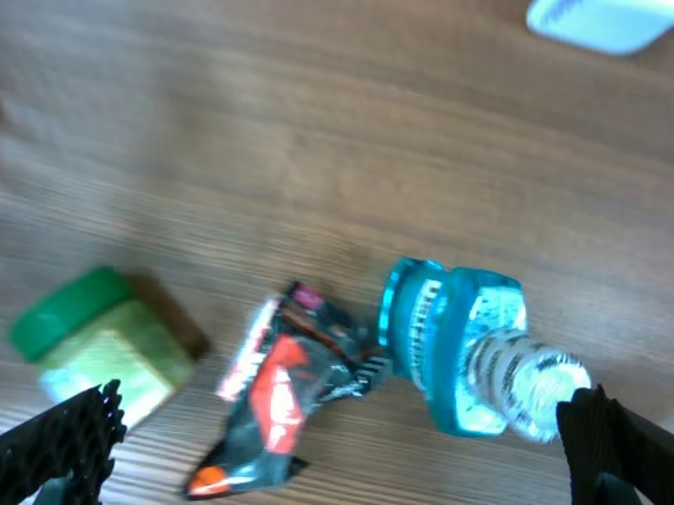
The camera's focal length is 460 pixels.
Q: Sideways move to line up with the green-lidded jar, please. Give it in inches.
A: Left: 5.1in
Q: Ignoring left-right and up-down, how far ahead of the fingers along the tool axis is the green-lidded jar, in inches?
A: 4.8in
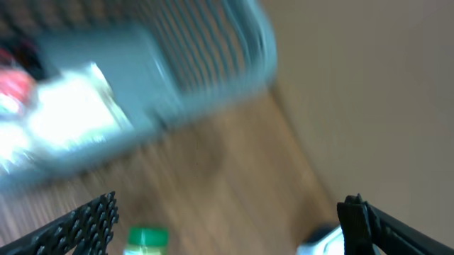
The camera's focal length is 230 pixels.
Q: Sideways move to line up with the grey basket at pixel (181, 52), please. Give it in inches.
A: Left: 3.2in
Q: Ignoring left-right and up-down, how far ahead of the fingers along the tool axis is the green-lidded jar, in inches?
A: 7.0in
